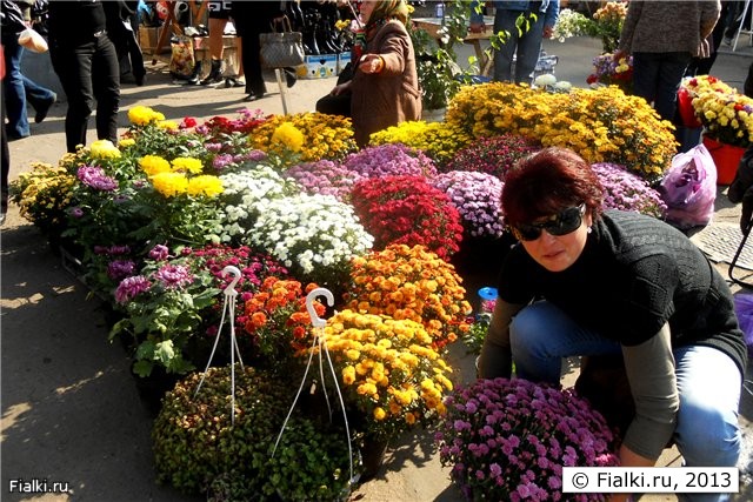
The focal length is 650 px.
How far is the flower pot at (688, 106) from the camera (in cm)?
573.4
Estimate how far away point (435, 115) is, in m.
6.312
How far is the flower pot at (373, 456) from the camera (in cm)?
261.9
